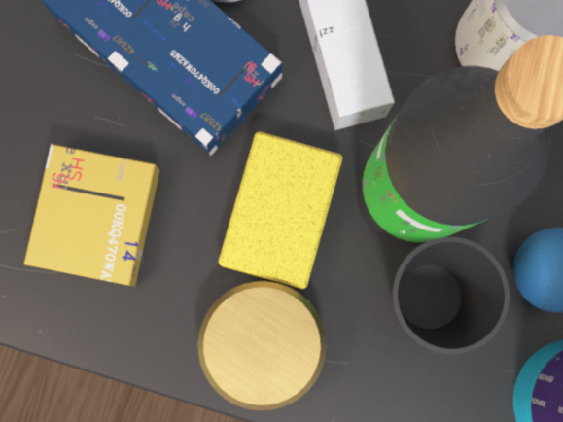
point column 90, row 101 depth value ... 0.603 meters
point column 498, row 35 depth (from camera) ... 0.521 meters
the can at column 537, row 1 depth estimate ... 0.501 meters
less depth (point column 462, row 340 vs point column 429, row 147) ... point column 429, row 147
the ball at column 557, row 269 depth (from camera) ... 0.537 meters
